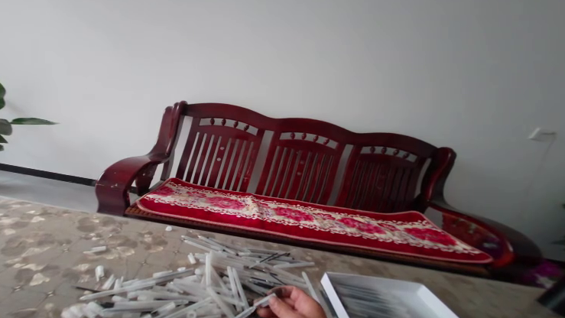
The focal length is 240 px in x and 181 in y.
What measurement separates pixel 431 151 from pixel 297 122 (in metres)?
0.858

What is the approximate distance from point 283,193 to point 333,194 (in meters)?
0.311

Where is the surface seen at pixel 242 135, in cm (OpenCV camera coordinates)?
(-24.2, -18.4, 143.0)

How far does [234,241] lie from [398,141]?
1379 millimetres

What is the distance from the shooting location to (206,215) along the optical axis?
93.3 centimetres

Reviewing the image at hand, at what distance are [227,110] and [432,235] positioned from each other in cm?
143.9

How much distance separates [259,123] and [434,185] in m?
1.167

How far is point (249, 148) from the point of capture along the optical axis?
1446mm

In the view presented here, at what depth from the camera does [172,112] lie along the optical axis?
1.268 m

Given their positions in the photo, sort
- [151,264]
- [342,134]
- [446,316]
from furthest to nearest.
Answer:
[342,134]
[446,316]
[151,264]

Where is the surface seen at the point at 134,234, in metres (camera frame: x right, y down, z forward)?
(-0.379, 0.259, 0.552)

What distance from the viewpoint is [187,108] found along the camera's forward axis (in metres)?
1.370

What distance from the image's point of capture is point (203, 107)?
4.581 ft

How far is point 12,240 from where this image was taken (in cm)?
42.1

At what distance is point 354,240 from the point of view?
3.610ft

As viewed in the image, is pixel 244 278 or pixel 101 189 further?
pixel 101 189

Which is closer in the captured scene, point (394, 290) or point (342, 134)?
point (394, 290)

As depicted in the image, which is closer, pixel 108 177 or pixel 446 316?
pixel 446 316

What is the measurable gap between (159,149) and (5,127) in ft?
2.566

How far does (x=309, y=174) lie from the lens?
1.536 m

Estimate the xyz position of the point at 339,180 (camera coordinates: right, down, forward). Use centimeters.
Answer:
(33.7, 17.7, 159.2)

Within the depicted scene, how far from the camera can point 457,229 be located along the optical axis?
57.74 inches

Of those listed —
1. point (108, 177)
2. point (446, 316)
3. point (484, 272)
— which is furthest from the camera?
point (484, 272)
